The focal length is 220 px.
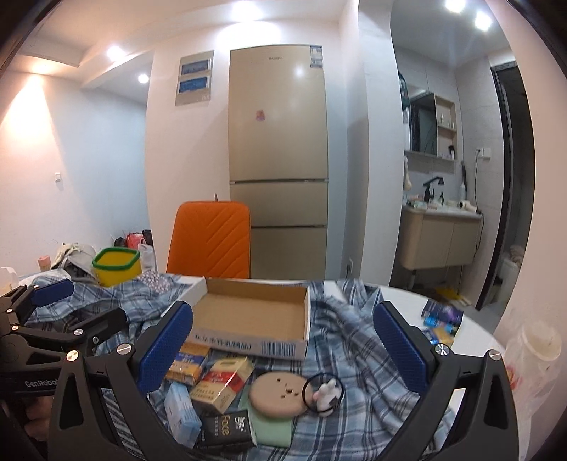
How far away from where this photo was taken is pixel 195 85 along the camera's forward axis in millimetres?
1342

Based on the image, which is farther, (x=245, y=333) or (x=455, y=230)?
(x=455, y=230)

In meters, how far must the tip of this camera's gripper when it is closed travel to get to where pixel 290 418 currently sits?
0.19

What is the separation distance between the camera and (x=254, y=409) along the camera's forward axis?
20.7 cm

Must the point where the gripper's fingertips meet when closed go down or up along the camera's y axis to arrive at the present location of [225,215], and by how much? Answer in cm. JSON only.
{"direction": "up", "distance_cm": 12.2}

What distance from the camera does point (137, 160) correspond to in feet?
9.08

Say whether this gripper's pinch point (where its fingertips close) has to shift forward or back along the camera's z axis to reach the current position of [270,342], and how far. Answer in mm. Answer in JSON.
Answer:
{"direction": "forward", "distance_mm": 154}

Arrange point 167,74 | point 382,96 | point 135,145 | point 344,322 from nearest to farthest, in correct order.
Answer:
point 344,322, point 382,96, point 167,74, point 135,145

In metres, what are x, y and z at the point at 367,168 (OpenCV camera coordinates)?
(0.493, -0.415, 1.160)

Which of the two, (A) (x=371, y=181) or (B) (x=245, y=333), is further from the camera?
(A) (x=371, y=181)

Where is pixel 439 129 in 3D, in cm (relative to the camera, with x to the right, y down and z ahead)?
(137.0, -95.8, 136.1)

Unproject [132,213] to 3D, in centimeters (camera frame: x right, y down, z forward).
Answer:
(-239.0, -41.2, 284.1)

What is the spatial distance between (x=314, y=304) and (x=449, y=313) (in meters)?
0.30

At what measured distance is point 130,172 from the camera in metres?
2.67

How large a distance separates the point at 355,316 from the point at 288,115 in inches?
39.52

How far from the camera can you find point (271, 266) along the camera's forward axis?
1.23m

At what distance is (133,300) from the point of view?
0.37m

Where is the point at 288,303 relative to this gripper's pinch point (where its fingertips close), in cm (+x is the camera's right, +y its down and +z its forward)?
(1.1, 10.1, 32.6)

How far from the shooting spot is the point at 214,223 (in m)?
0.76

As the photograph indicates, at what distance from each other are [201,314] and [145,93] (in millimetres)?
3585

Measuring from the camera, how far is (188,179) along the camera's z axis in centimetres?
159.0

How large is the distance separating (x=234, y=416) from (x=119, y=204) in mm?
3440

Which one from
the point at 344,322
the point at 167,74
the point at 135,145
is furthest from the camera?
the point at 135,145

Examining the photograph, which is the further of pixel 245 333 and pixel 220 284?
pixel 220 284

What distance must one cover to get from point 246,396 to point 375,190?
47.65 inches

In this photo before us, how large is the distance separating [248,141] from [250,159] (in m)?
0.10

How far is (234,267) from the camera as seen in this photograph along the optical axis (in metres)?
0.73
